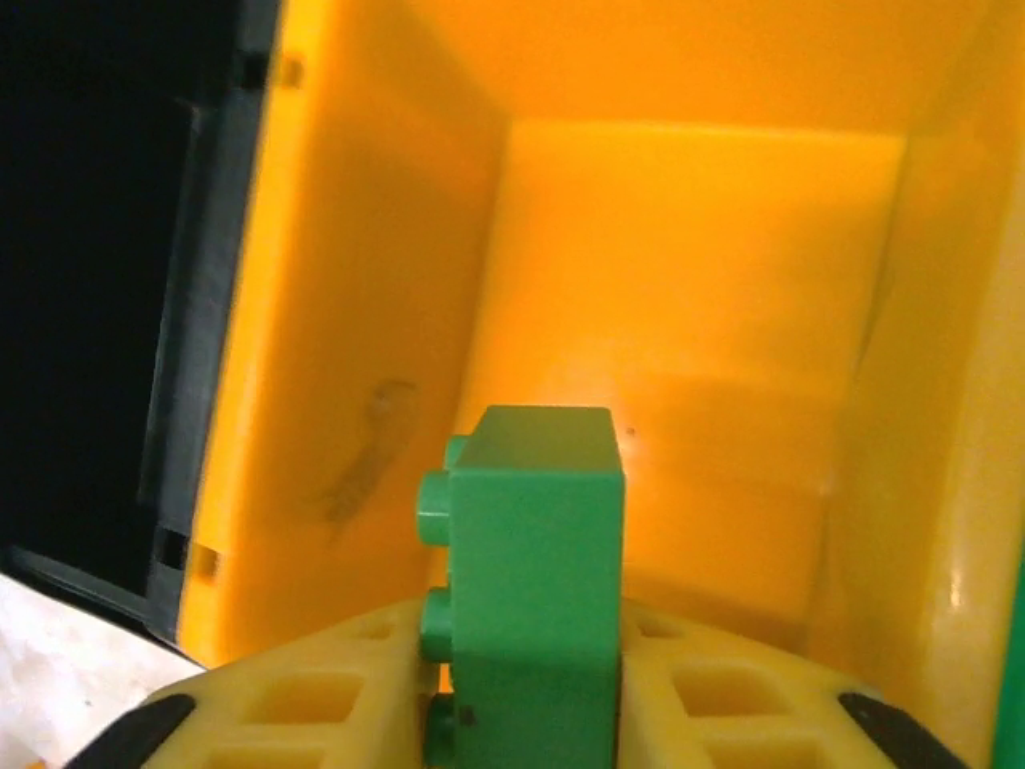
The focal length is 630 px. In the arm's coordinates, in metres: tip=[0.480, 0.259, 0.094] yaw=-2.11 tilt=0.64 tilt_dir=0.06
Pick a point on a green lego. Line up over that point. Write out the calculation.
Green lego: at (537, 545)
Spot straight below the gripper: (517, 629)
Error right in the picture ≈ 0.012 m
Error up in the picture ≈ 0.017 m
Picture right, in the arm's axes = (cos(yaw), sin(yaw)) = (cos(-2.11), sin(-2.11)) = (-0.513, -0.858)
Picture up, in the arm's axes = (-sin(yaw), cos(yaw)) = (0.858, -0.513)
Move = error right * picture right + error up * picture up = 0.012 * (-0.513, -0.858) + 0.017 * (0.858, -0.513) = (0.008, -0.019) m
Goal = tip + move = (0.480, 0.259) + (0.008, -0.019) = (0.488, 0.240) m
Length of the move = sqrt(0.008^2 + (-0.019)^2) = 0.021 m
Lined up before the move (within 0.02 m)? 0.021 >= 0.02, so no
